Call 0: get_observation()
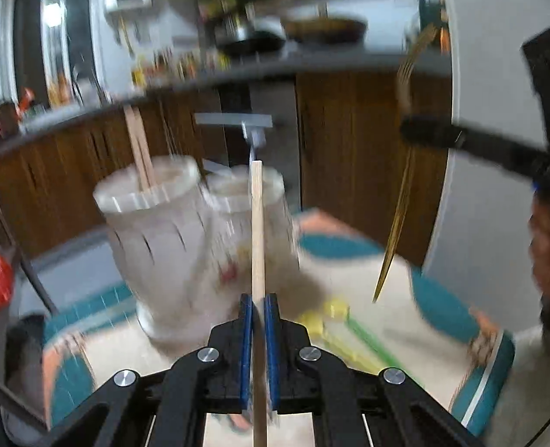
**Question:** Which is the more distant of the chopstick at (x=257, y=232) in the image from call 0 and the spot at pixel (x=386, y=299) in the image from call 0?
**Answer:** the spot at pixel (x=386, y=299) in the image from call 0

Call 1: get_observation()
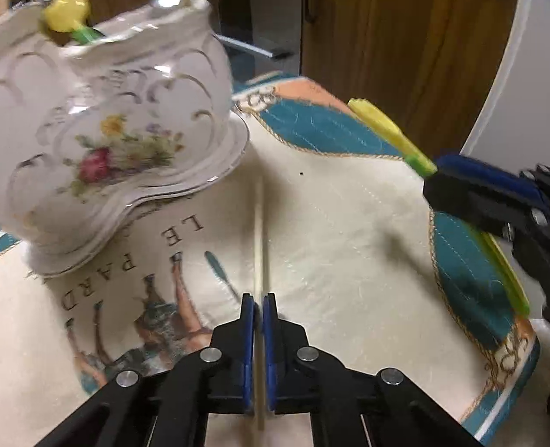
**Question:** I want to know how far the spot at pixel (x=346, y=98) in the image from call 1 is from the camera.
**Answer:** 52.1 centimeters

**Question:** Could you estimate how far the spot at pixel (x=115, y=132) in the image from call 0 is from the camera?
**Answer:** 123.6 centimeters

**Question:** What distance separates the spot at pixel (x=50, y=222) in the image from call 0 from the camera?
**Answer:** 110.5 centimeters

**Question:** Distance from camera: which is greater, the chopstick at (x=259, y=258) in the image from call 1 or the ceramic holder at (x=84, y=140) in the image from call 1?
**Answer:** the chopstick

